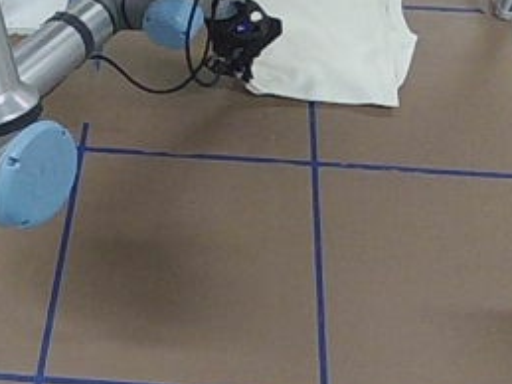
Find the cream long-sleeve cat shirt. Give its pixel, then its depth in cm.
(339, 4), 146.2 cm
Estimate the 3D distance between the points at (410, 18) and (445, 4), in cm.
9.2
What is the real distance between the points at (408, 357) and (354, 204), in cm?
26.3
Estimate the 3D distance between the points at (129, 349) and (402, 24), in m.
0.842
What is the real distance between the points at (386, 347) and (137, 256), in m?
0.394
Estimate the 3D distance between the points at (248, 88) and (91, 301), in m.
0.484
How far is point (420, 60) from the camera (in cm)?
138.6
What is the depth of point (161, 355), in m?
1.046
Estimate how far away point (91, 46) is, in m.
1.042
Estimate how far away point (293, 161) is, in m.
1.247
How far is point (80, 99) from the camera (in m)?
1.318
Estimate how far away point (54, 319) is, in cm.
108.0
